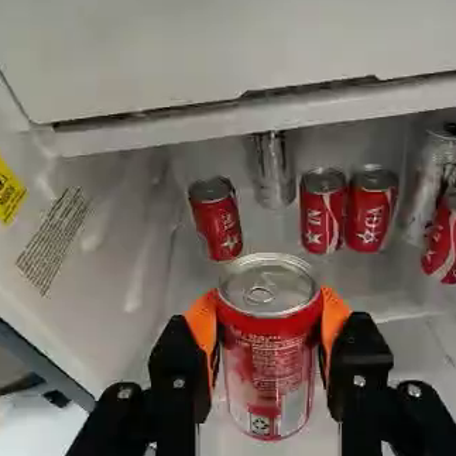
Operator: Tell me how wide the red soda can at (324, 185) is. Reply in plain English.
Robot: The red soda can at (324, 185) measures 52 mm across.
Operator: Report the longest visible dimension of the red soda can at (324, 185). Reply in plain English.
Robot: The real-world length of the red soda can at (324, 185) comes to approximately 104 mm.
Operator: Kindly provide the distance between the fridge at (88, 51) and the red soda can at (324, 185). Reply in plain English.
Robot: The segment joining the fridge at (88, 51) and the red soda can at (324, 185) has a length of 275 mm.
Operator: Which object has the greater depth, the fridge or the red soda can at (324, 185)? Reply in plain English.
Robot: As for the fridge and the red soda can at (324, 185), the farther away is the red soda can.
